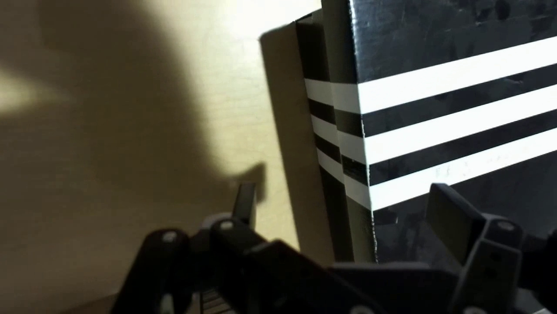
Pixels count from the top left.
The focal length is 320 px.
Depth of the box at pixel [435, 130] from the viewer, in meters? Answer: The depth is 0.233 m.
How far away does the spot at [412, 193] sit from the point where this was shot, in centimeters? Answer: Somewhere near 24.4 cm.
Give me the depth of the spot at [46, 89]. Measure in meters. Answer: 0.271 m or so.
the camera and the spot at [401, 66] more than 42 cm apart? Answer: Nope
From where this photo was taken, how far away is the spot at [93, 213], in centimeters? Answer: Its depth is about 31.1 cm.
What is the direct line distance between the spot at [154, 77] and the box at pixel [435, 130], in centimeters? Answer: It's about 24.0 cm.
